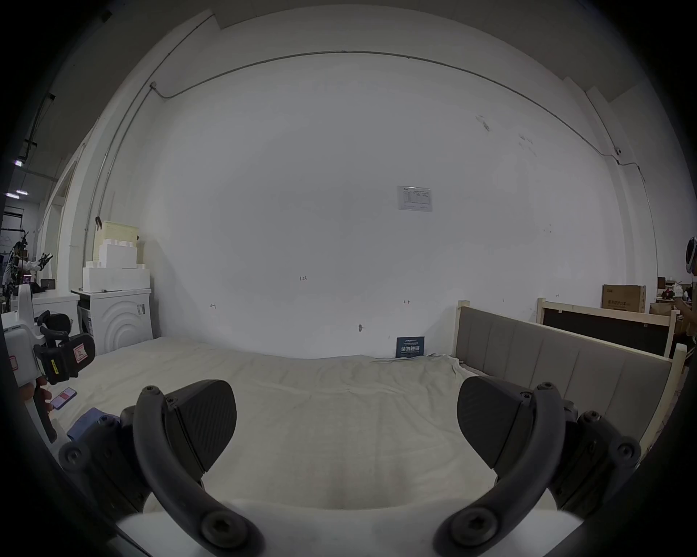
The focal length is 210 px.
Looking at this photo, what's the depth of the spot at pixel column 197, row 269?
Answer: 118.3 cm
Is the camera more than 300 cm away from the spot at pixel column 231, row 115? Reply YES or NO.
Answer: NO
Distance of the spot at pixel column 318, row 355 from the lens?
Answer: 117.4 cm
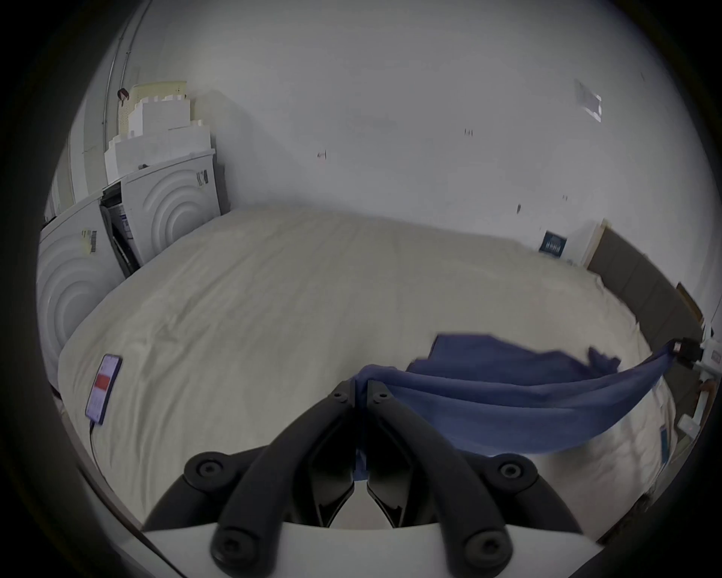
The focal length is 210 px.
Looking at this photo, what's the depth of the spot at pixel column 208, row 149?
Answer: 74.9 cm
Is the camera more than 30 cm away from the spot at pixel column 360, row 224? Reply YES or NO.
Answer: YES
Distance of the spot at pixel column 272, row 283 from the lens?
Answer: 46.5 cm
